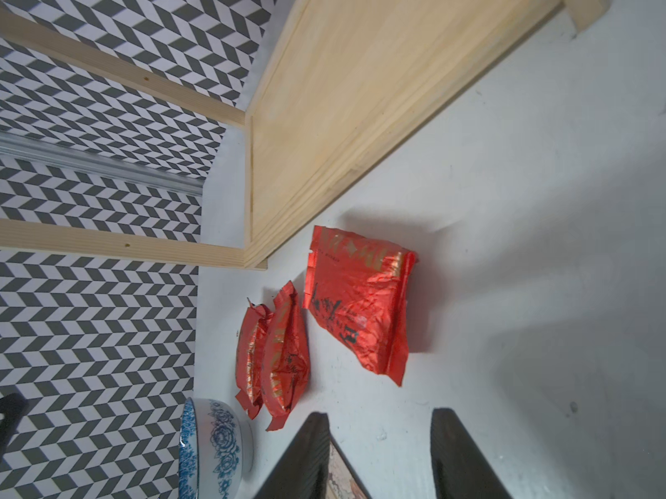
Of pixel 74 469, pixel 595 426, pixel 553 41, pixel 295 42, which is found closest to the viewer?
pixel 595 426

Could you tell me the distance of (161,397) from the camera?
613mm

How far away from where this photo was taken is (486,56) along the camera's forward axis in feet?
0.314

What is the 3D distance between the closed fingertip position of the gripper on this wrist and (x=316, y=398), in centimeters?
10.8

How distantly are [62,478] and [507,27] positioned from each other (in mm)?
802

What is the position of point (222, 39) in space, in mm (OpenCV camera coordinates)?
(-161, -290, 443)

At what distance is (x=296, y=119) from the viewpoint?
232 millimetres

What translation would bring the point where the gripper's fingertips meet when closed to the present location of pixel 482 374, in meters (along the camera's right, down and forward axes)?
(0.048, -0.009, 0.008)

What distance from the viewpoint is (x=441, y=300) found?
0.119 m

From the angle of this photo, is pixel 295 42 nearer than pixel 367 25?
No

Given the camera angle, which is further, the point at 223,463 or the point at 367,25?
the point at 223,463

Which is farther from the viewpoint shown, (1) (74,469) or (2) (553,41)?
(1) (74,469)

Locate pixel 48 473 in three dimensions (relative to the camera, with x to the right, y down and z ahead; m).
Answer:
(-0.480, 0.354, 0.510)

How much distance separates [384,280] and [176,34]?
1.654 feet

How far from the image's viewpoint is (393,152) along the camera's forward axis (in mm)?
154

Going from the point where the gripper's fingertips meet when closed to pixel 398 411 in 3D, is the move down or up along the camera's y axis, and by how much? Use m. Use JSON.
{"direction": "down", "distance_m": 0.021}

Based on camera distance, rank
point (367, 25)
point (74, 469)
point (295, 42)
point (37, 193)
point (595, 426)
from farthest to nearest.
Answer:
1. point (37, 193)
2. point (74, 469)
3. point (295, 42)
4. point (367, 25)
5. point (595, 426)

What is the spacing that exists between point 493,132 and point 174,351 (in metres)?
0.724

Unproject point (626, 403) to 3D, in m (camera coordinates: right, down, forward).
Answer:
(0.081, 0.040, 0.068)

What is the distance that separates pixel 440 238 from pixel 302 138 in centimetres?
14.0

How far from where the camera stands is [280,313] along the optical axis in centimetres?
21.1

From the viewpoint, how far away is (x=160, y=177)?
726 millimetres

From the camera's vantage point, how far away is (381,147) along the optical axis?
0.451 feet

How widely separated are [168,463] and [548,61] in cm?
80.0

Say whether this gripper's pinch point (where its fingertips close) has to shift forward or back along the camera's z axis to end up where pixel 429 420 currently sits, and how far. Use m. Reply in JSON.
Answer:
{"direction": "forward", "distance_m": 0.024}

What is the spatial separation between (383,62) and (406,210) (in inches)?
2.76

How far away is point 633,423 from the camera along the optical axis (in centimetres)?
6.6
